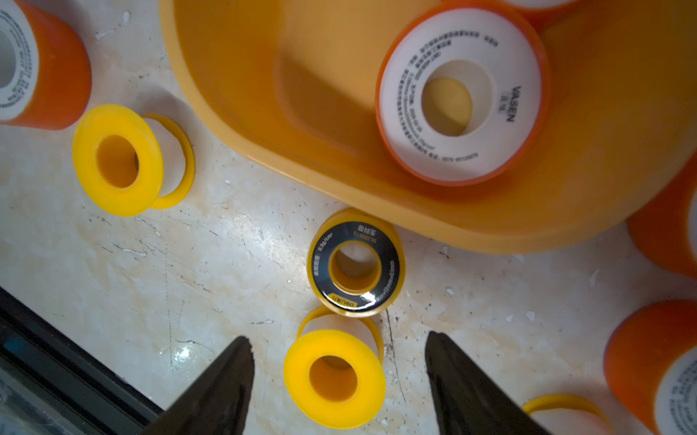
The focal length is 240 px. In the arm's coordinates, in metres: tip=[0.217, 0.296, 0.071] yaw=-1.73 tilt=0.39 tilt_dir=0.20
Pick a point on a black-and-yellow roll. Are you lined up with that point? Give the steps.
Black-and-yellow roll: at (354, 295)
Spot straight below the gripper: (352, 299)
Offset right in the image ≈ 0.001 m
Offset up in the image ≈ 0.002 m
Image right, in the arm's axes = (cos(yaw), sin(yaw)) = (cos(-1.73), sin(-1.73)) = (-0.159, -0.987)
Image up, in the arm's axes = (-sin(yaw), cos(yaw)) = (0.987, -0.159)
Move = offset right × image right + offset up × image up = 0.001 × (-0.159, -0.987) + 0.002 × (0.987, -0.159) = (0.002, -0.001) m
Target = tip + move = (0.217, 0.296) + (0.002, -0.001) = (0.219, 0.295) m
Length of the move = √(0.002² + (-0.001)²) = 0.002 m
Lined up (within 0.02 m)? 0.002 < 0.02, so yes
